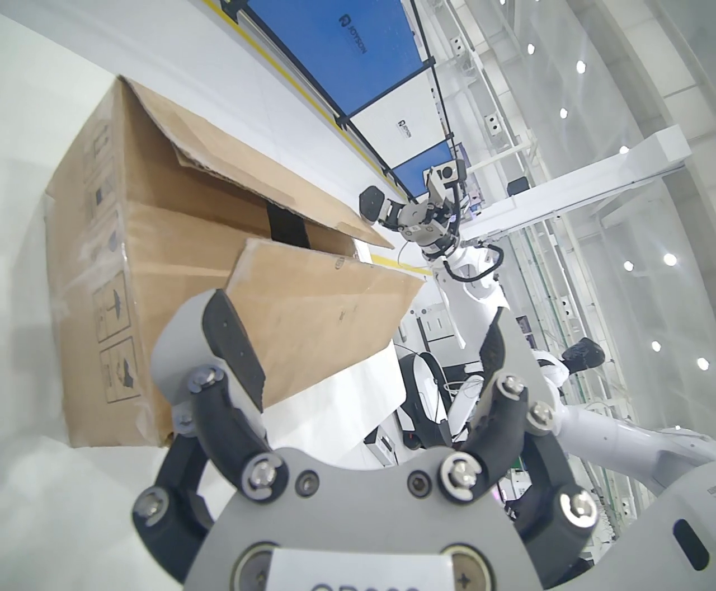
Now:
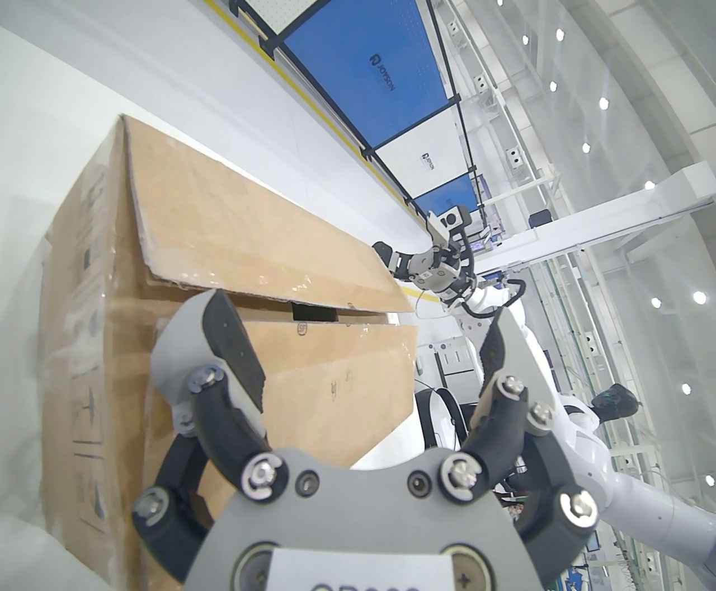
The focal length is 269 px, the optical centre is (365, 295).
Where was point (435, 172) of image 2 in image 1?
[412, 140]
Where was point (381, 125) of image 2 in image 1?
[355, 90]
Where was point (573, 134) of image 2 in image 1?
[550, 99]
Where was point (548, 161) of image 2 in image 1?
[526, 127]
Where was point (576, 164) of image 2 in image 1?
[553, 130]
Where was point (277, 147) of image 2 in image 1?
[247, 116]
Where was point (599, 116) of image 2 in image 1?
[576, 80]
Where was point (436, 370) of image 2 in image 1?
[419, 335]
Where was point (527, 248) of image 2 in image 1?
[505, 217]
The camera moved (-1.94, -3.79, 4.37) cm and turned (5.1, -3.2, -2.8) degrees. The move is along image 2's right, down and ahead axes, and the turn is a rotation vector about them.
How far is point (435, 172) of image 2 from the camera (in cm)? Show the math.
Same point in image 1: (412, 140)
Lens distortion: small
Without the rotation = (412, 140) rotated by (-5.1, 3.2, 2.8) degrees = (432, 172)
Parallax in x = 432 - 435 = -3 px, too small to triangulate
Estimated depth ~ 362.4 cm
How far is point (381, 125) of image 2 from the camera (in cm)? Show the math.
Same point in image 1: (355, 90)
Lens distortion: small
Without the rotation = (355, 90) rotated by (-5.1, 3.2, 2.8) degrees = (379, 126)
Parallax in x = 379 - 381 = -2 px, too small to triangulate
Estimated depth ~ 274.7 cm
